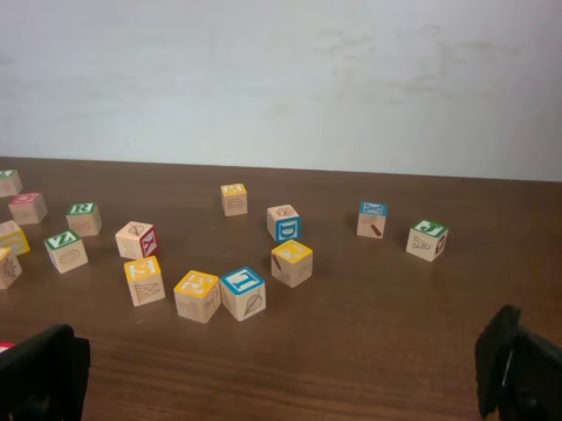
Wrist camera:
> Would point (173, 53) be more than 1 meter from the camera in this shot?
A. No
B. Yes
A
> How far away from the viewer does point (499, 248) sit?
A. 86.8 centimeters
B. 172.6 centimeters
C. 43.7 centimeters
C
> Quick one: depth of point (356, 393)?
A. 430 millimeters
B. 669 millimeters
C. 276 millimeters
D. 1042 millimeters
C
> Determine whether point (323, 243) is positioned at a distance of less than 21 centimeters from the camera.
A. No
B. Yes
A
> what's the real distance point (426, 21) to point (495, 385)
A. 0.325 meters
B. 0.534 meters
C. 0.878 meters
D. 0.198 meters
B
